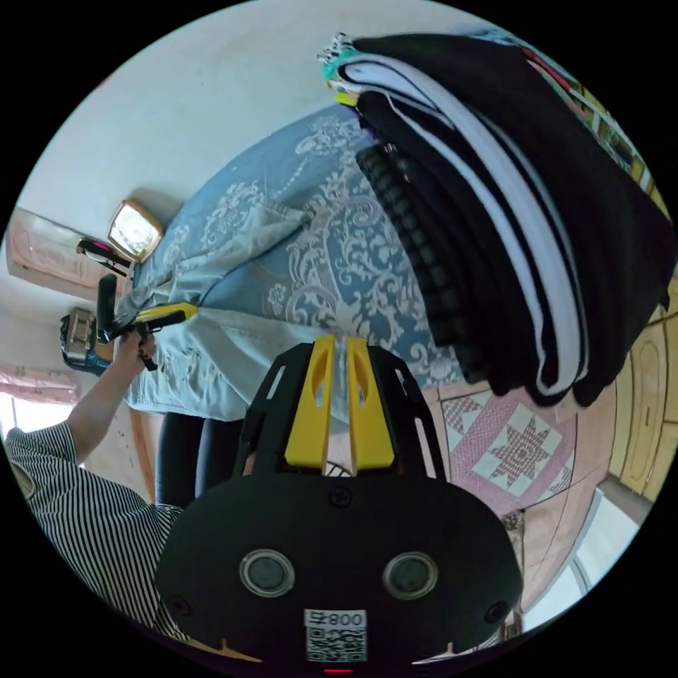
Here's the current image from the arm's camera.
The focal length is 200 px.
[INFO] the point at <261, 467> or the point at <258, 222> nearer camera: the point at <261, 467>
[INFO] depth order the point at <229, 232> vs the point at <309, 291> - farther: the point at <229, 232>
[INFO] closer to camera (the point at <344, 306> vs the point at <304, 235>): the point at <344, 306>
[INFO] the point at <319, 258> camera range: 0.29 m
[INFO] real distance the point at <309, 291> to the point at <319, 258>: 0.06 m
